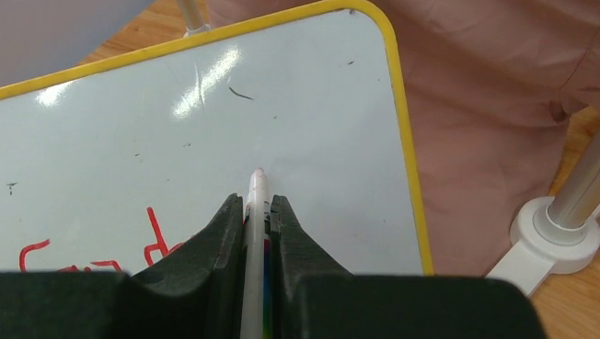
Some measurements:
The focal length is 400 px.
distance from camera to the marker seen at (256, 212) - 0.138 metres
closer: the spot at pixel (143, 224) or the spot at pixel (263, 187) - the spot at pixel (263, 187)
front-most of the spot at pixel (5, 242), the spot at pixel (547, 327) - the spot at pixel (5, 242)
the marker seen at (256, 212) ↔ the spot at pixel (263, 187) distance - 0.028 metres
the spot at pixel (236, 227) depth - 0.112 metres
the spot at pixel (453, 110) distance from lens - 0.371 metres
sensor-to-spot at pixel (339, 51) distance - 0.194 metres
